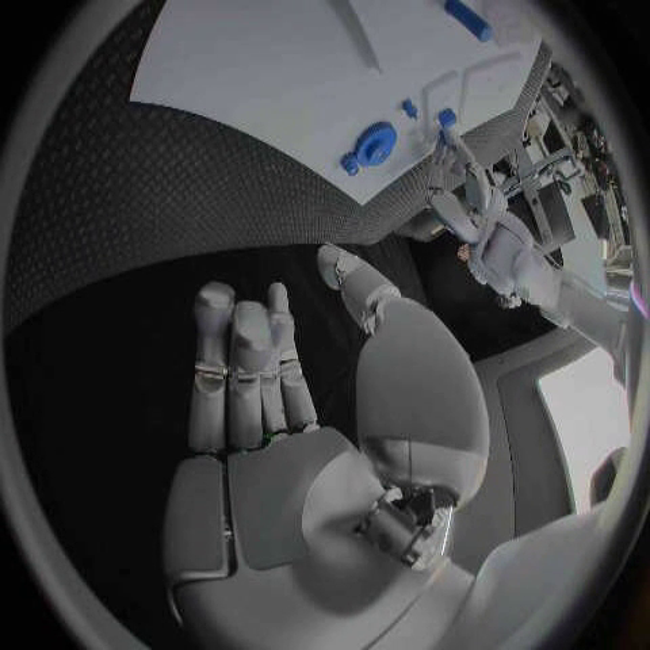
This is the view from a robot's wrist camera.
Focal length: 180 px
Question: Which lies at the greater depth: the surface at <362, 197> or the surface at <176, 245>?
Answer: The surface at <362, 197> is further away.

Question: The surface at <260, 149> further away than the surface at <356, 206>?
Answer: No.

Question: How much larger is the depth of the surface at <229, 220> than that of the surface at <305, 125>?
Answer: Depth difference is 76 mm.

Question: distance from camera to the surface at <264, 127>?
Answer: Somewhere near 119 mm.

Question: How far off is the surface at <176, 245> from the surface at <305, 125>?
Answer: 193 mm or so.

